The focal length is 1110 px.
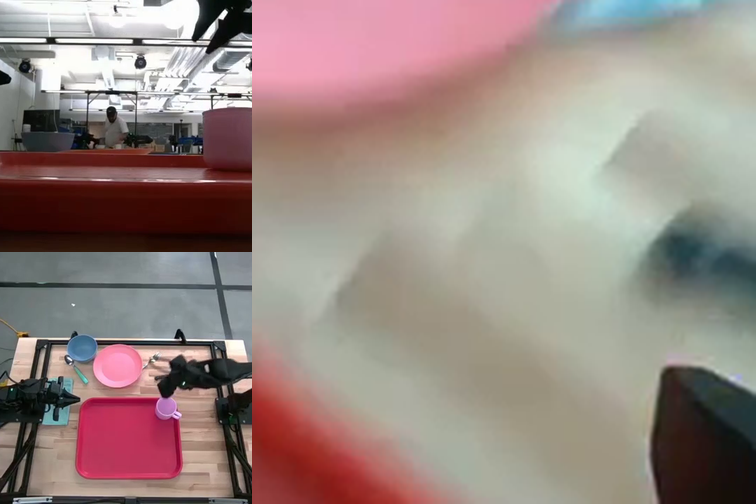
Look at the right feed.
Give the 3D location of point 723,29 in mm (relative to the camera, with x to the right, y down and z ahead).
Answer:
(71, -74, 385)

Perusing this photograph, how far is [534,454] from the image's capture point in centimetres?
34.8

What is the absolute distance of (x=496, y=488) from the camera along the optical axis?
34.5 cm

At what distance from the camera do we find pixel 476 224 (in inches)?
14.50

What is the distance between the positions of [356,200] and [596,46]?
9.6cm

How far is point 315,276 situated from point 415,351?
42mm

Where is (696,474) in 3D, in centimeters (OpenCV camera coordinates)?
(1.5, 1.8, 9.7)

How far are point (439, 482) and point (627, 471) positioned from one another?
5.6 centimetres

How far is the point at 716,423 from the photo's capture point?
0.09 metres

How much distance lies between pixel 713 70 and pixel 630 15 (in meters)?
0.03

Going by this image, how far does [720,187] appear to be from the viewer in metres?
0.37

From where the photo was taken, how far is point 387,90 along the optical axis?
1.216 ft

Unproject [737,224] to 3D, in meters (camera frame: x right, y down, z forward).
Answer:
(0.071, -0.009, 0.367)

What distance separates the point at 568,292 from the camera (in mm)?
362

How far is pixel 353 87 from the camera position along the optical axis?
370 millimetres

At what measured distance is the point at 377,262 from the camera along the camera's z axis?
366 mm

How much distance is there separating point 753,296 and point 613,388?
50mm
